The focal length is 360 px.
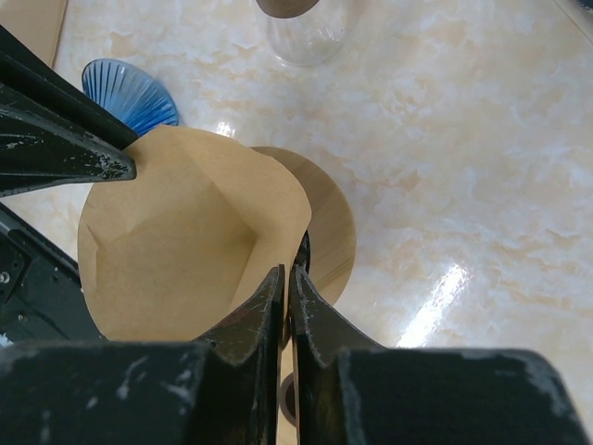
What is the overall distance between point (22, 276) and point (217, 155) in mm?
421

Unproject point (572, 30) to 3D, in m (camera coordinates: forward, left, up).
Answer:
(0.309, -0.237, 0.168)

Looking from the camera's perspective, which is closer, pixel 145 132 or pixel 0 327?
pixel 145 132

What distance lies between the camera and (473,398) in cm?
3.1

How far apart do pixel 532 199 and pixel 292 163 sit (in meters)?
0.235

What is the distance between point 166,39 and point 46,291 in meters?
0.327

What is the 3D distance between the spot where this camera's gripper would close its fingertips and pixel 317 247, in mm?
71

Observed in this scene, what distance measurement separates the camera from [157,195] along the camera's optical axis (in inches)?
6.64

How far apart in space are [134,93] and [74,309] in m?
0.260

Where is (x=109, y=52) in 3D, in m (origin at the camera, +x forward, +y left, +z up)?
(0.409, 0.213, 0.197)

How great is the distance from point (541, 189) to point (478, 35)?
15.0 centimetres

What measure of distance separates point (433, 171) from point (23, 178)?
30.8 centimetres

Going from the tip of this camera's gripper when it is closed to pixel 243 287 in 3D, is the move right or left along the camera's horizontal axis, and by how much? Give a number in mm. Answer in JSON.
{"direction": "left", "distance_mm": 23}

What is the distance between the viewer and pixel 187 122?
39.1 centimetres

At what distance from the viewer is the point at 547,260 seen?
0.319 m

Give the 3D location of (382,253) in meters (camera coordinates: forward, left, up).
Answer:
(0.350, -0.083, -0.027)

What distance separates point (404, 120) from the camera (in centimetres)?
34.2

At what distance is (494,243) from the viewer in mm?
328

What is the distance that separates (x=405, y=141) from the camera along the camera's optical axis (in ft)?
1.123

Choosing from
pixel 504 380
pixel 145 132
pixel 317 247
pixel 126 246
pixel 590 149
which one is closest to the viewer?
pixel 504 380

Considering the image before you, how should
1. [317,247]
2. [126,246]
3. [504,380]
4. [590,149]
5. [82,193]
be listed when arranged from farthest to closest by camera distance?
[82,193], [590,149], [317,247], [126,246], [504,380]

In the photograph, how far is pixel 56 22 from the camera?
1.388ft

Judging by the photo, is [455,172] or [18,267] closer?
[455,172]

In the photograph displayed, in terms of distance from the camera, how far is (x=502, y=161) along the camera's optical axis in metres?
0.324

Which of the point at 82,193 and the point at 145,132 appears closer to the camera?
the point at 145,132

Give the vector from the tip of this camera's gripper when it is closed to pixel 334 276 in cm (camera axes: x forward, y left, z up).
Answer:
(6.9, -2.6, -1.0)

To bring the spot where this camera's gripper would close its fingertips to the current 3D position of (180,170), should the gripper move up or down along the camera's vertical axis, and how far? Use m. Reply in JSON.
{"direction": "up", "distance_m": 0.045}
